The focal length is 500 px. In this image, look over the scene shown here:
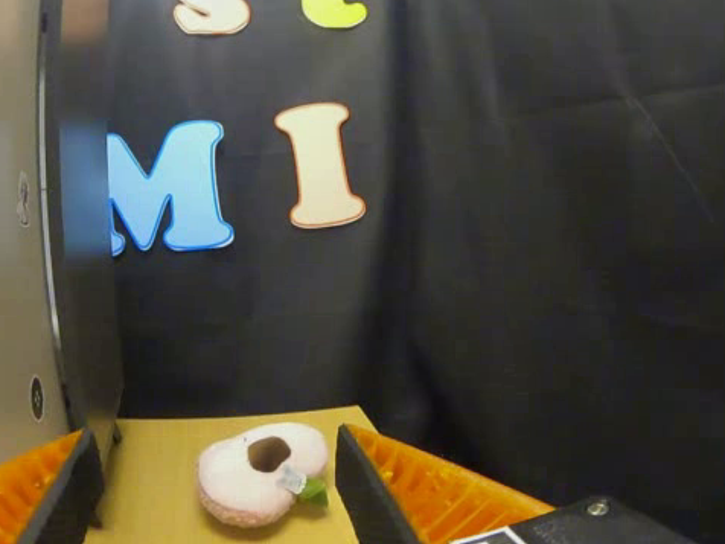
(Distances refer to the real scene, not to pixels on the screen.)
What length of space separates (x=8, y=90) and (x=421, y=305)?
32.80 inches

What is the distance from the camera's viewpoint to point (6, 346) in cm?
27.3

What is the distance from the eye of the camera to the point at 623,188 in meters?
0.660

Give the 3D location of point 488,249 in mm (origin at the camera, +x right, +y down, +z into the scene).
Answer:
(230, -41, 858)

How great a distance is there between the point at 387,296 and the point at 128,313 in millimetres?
517

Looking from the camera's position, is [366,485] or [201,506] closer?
[366,485]

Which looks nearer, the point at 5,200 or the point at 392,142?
the point at 5,200

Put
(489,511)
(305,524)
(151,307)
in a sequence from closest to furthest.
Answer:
(489,511) → (305,524) → (151,307)

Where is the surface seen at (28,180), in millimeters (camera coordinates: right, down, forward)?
(-276, -84, 327)

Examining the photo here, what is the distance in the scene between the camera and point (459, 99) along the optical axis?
90.9 centimetres

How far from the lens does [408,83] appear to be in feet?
3.315

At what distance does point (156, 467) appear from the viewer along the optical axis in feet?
2.123

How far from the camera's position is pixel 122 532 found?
0.498 meters

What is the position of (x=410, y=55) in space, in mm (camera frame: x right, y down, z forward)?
(139, -546, 1011)

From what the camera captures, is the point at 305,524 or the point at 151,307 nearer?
the point at 305,524

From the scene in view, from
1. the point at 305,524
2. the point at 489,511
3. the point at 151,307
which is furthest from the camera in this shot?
the point at 151,307

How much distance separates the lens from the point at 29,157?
0.330m

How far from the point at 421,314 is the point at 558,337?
12.17 inches

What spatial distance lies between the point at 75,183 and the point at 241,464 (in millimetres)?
448

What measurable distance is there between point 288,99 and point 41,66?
2.119ft

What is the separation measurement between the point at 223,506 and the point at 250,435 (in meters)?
0.131

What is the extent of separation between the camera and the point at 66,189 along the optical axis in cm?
37.9

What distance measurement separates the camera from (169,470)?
647mm
